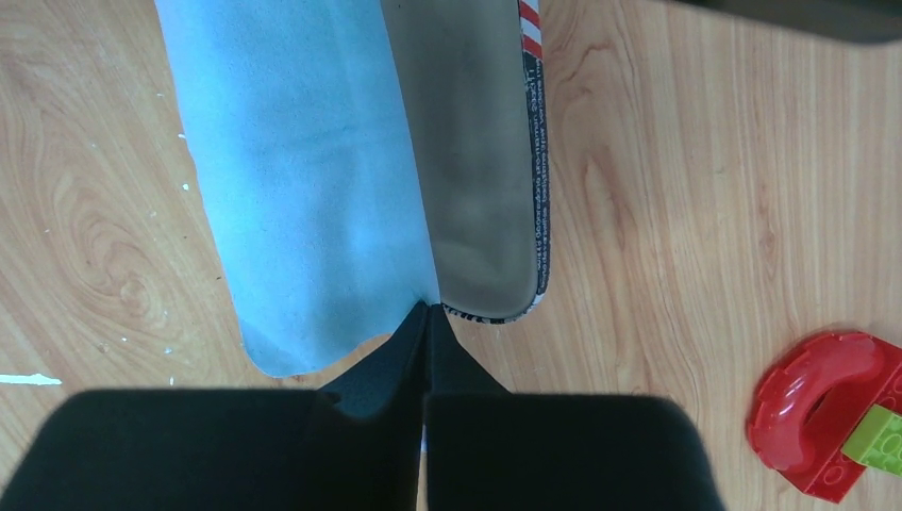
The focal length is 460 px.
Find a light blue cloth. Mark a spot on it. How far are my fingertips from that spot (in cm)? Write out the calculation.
Where the fingertips would meet: at (428, 313), depth ≈ 14.9 cm
Light blue cloth: at (283, 64), depth ≈ 12.1 cm
Forward = object depth - fingertip depth = 12.1 - 14.9 = -2.8 cm
Right of the fingertips ≈ -3.8 cm
Down from the fingertips ≈ -7.0 cm
Total distance = sqrt(forward^2 + right^2 + down^2) = sqrt((-2.8)^2 + (-3.8)^2 + (-7.0)^2) = 8.4 cm
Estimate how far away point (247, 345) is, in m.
0.140
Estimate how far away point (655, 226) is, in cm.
21.1
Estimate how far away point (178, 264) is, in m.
0.175
